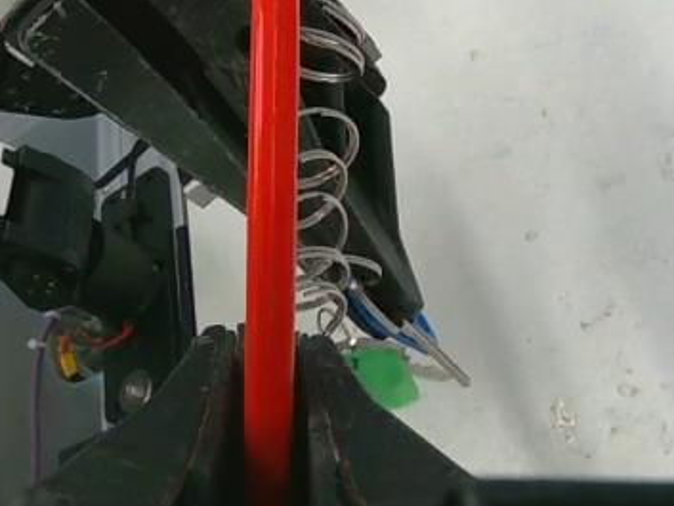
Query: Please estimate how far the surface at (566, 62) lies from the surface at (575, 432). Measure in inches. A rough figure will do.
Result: 8
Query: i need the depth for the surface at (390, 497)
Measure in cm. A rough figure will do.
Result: 8
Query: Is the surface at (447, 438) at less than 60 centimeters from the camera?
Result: Yes.
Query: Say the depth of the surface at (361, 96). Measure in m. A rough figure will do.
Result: 0.26
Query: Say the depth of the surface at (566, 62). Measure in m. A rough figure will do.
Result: 0.49
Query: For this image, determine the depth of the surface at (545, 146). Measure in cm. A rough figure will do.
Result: 47
